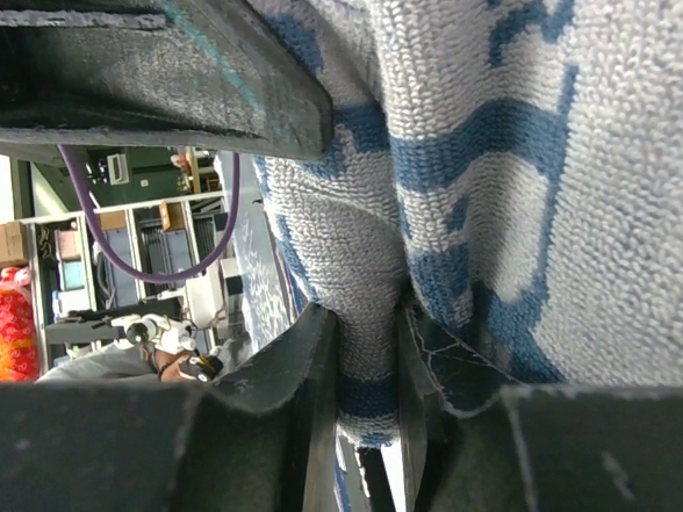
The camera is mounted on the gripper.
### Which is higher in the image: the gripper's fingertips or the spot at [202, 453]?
the gripper's fingertips

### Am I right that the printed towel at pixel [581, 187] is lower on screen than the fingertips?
no

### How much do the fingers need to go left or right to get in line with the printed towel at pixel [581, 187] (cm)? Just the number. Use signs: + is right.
+3.4

